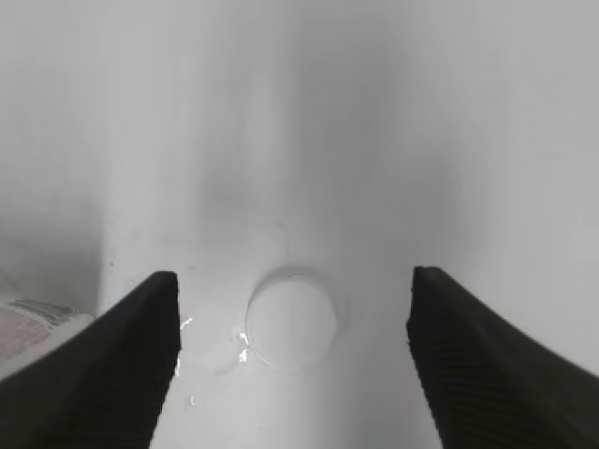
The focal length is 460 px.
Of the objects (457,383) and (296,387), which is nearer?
(457,383)

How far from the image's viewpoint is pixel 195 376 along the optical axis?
20.5cm

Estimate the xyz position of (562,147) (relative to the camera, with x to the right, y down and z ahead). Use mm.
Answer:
(109, -25, 194)

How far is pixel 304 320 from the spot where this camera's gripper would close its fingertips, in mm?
85

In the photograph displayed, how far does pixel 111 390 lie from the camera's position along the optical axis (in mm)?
80

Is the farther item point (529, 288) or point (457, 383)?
point (529, 288)

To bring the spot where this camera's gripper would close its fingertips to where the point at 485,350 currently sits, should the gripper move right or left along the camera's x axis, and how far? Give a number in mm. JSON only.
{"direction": "right", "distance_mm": 33}

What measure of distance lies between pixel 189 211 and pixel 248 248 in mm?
30

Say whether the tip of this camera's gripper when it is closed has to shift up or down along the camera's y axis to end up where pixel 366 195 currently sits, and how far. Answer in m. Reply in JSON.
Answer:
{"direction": "up", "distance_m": 0.031}

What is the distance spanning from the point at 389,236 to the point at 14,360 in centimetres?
15.0

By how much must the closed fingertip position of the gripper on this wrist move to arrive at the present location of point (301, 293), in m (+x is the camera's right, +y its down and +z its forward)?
(0.001, 0.012, 0.080)

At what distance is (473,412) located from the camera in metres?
0.085

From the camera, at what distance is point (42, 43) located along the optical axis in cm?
18.9

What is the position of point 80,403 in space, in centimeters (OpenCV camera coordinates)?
(-3.3, 2.9, 6.9)

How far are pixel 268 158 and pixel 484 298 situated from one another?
4.40 inches

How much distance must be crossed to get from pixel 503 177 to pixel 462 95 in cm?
3.8

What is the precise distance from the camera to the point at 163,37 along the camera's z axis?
0.618ft

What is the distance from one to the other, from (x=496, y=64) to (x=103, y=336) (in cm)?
17.7

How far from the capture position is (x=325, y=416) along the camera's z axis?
20.6cm

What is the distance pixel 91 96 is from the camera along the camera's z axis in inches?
7.53

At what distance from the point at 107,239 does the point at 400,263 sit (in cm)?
12.7

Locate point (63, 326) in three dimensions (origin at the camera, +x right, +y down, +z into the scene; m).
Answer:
(-0.099, 0.050, 0.192)

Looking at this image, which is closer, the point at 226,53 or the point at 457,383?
the point at 457,383

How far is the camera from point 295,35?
0.188 metres

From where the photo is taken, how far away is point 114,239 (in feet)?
0.650
